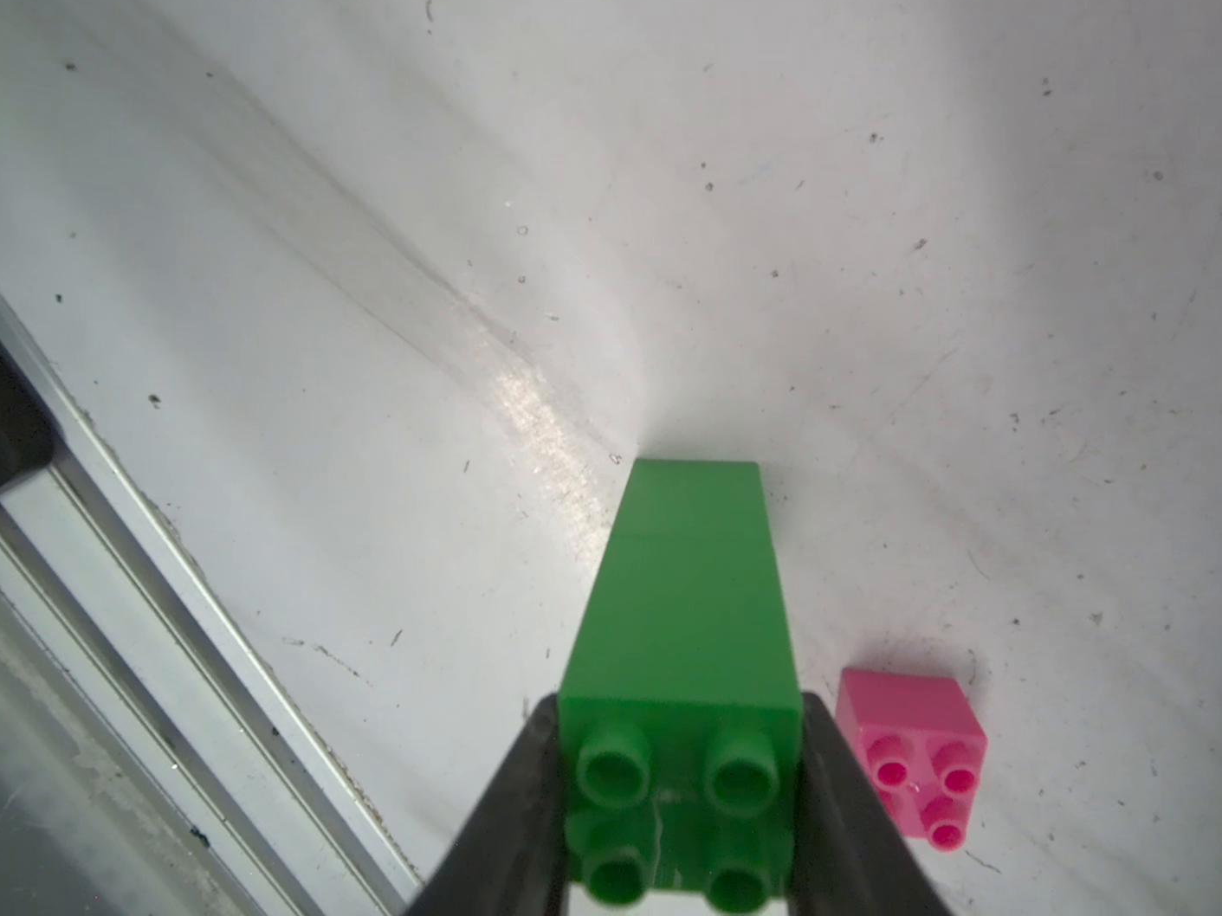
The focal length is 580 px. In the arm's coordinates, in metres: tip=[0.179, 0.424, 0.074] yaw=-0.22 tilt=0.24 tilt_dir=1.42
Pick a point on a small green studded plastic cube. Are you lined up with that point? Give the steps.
Small green studded plastic cube: pixel (676, 693)
Spot straight below the gripper: (685, 727)
Gap right in the image ≈ -0.001 m
Gap up in the image ≈ 0.019 m
Image right, in the arm's axes = (cos(yaw), sin(yaw)) = (cos(-0.22), sin(-0.22)) = (0.976, -0.218)
Image up, in the arm's axes = (-sin(yaw), cos(yaw)) = (0.218, 0.976)
Move = gap right × image right + gap up × image up = -0.001 × (0.976, -0.218) + 0.019 × (0.218, 0.976) = (0.003, 0.019) m
New position = tip + move = (0.179, 0.424) + (0.003, 0.019) = (0.182, 0.443) m
Length of the move = √(0.003² + 0.019²) = 0.019 m
Lined up (within 0.02 m)? 0.019 < 0.02, so yes
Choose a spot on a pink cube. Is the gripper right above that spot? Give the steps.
Pink cube: pixel (907, 723)
Spot straight below the gripper: (685, 727)
Gap right in the image ≈ 0.054 m
Gap up in the image ≈ -0.034 m
Image right, in the arm's axes = (cos(yaw), sin(yaw)) = (cos(-0.22), sin(-0.22)) = (0.976, -0.218)
Image up, in the arm's axes = (-sin(yaw), cos(yaw)) = (0.218, 0.976)
Move = gap right × image right + gap up × image up = 0.054 × (0.976, -0.218) + (-0.034) × (0.218, 0.976) = (0.045, -0.045) m
New position = tip + move = (0.179, 0.424) + (0.045, -0.045) = (0.224, 0.379) m
Length of the move = √(0.045² + (-0.045)²) = 0.064 m
Lined up (within 0.02 m)? 0.064 ≥ 0.02, so no
